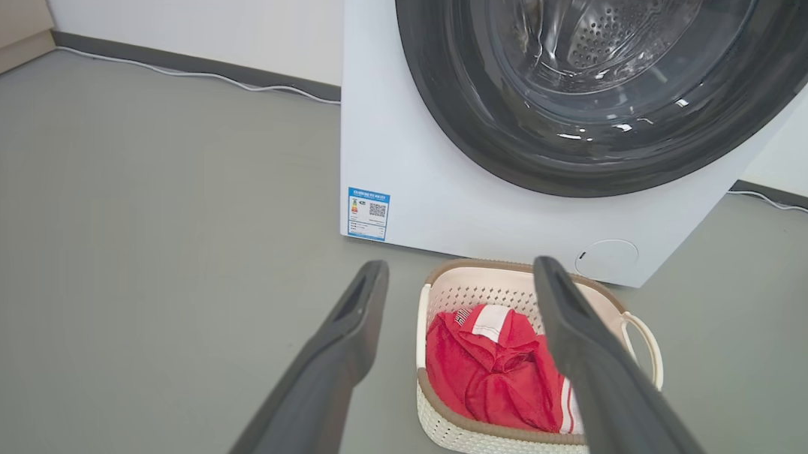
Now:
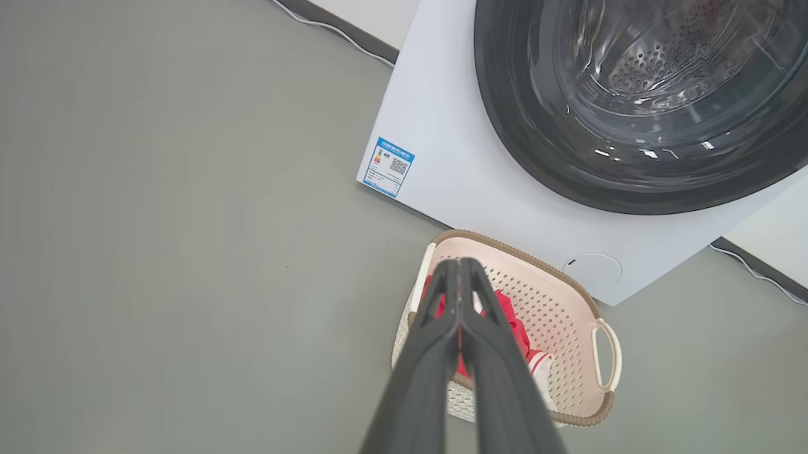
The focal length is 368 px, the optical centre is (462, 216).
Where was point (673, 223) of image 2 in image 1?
[675, 189]
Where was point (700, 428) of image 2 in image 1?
[767, 392]
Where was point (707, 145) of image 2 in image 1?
[682, 102]
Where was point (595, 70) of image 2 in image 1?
[548, 54]
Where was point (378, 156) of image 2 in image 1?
[354, 206]
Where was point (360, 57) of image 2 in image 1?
[318, 107]
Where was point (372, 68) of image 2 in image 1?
[329, 114]
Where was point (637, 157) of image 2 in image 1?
[610, 133]
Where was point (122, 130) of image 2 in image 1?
[95, 252]
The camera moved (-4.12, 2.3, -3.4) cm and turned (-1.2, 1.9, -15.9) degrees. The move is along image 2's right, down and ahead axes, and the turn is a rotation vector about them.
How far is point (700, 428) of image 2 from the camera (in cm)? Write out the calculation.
In image 1: (767, 392)
Lens distortion: too large to triangulate
Depth by eye ~ 67.9 cm
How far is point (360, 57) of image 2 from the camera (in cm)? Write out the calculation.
In image 1: (318, 107)
Lens distortion: small
Without the rotation = (318, 107) rotated by (1.2, -1.9, 15.9) degrees = (340, 59)
Disparity in x = 340 - 360 = -20 px
Pixels from centre = 340 - 462 = -122 px
Depth = (focal length * move right - pixels from centre * move ahead) / disparity = (368 * (-4.12) - (-122) * (-3.4)) / (-20) = (-1516.16 - 414.8) / (-20) = -1930.96 / (-20) = 96.5 cm
